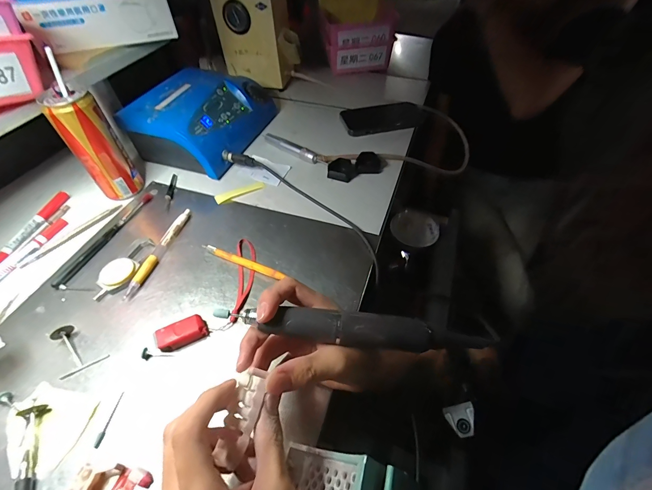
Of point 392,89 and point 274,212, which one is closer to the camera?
point 274,212

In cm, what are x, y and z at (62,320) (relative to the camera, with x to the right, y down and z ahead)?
(-28.3, 8.1, 33.5)

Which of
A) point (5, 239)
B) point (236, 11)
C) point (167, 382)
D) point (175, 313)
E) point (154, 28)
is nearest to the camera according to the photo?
point (167, 382)

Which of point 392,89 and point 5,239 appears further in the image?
point 392,89

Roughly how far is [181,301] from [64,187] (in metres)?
0.32

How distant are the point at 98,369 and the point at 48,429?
0.177 ft

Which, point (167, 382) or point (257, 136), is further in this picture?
point (257, 136)

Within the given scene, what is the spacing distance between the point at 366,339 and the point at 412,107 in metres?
0.51

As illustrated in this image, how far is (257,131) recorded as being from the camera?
55.9cm

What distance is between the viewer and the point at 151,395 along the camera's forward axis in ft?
0.93

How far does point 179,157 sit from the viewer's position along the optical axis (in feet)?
1.61

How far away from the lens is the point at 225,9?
1.921 feet

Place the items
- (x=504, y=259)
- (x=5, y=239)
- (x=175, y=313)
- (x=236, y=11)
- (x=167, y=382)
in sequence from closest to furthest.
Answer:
(x=167, y=382), (x=175, y=313), (x=5, y=239), (x=236, y=11), (x=504, y=259)

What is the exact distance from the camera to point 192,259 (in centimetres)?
38.5

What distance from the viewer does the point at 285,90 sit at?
68.6 cm

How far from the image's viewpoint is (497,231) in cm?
77.4

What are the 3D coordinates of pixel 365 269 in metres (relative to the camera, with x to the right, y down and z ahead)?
(0.048, 0.030, 0.375)

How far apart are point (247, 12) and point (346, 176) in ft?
1.27

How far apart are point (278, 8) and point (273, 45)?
0.06m

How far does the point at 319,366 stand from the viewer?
22.5 centimetres

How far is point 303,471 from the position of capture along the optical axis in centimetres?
24.0

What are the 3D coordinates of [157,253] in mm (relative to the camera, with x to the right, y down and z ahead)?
(-207, 11, 383)

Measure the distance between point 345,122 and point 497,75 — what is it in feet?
1.22
